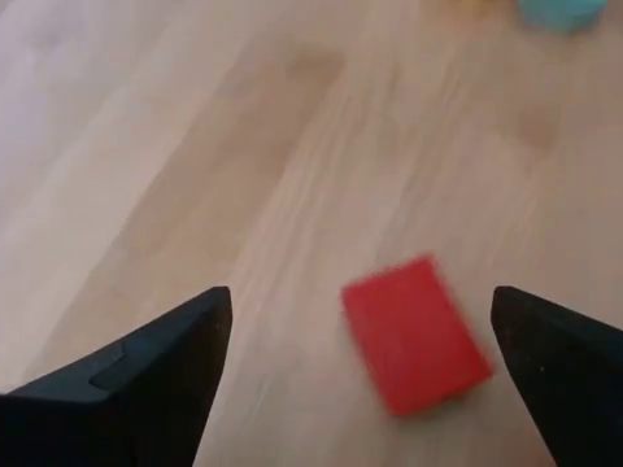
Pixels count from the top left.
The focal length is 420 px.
Q: Would a block dropped immediately to the image-right of the red block near x=427, y=365 crowd the space between the red block near x=427, y=365 and the light-blue block near x=566, y=18?
[a] yes [b] no
A: [a] yes
Q: If a banner gradually covered the image from the top down, which of the light-blue block near x=566, y=18 or the red block near x=427, y=365 would be hidden first?
[a] the light-blue block [b] the red block
A: [a] the light-blue block
Q: If a radar at the camera scanned the scene, which of the light-blue block near x=566, y=18 or the red block near x=427, y=365 would give the longer echo delay?
[a] the red block [b] the light-blue block
A: [b] the light-blue block
Q: If each object's y is its pixel distance from the top edge of the image, which is nearer zero, the light-blue block near x=566, y=18 or the red block near x=427, y=365?
[a] the light-blue block [b] the red block
A: [a] the light-blue block
Q: A robot computes the horizontal offset from the light-blue block near x=566, y=18 to the red block near x=427, y=365 in image pixels, with x increasing rightward. Is that offset positive or negative?
[a] positive [b] negative
A: [b] negative
